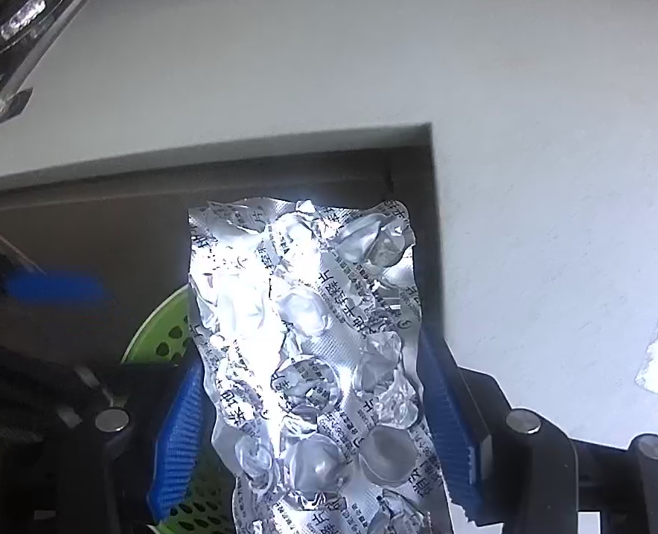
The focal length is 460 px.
[request] Which of the counter @ (541,65) and the point at (211,378) is at the front, depth-wise? Return JSON.
[reply] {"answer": "point at (211,378)"}
[request] Work out how far the point at (461,316) is from the camera's viewpoint. Answer in centimetres. Return JSON.
[reply] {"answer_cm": 18.9}
[request] Check which of the point at (353,68) and the point at (123,42) is farther from the camera. Return JSON.
[reply] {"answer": "point at (123,42)"}
[request] How far apart are the point at (494,282) and the counter @ (541,65) in real space, point to point? Answer in centimetres. Return JSON.
[reply] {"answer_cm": 15.8}
